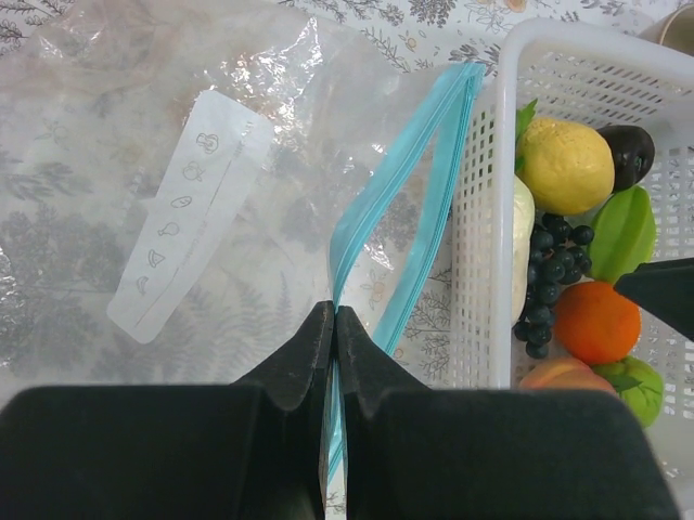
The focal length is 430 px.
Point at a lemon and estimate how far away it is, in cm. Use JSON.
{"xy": [567, 172], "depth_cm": 32.7}
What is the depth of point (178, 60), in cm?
29.1
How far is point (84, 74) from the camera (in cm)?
27.0
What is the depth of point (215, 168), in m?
0.300
